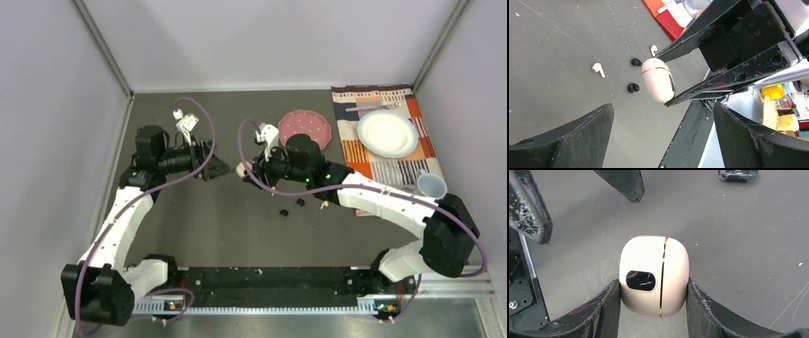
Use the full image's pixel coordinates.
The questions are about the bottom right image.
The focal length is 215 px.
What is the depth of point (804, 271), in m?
0.319
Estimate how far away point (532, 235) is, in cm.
10.0
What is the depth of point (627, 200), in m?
0.421
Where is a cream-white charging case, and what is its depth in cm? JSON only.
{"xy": [654, 276], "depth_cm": 12.7}
